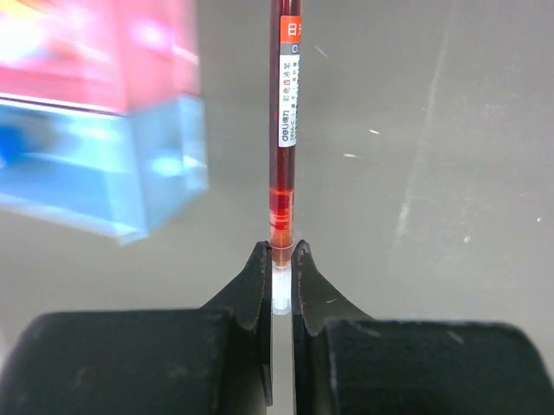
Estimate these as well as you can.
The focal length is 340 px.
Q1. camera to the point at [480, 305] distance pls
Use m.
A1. Roughly 0.239 m from the viewpoint.

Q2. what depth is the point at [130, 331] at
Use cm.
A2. That's 3.3 cm.

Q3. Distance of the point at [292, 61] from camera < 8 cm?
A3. No

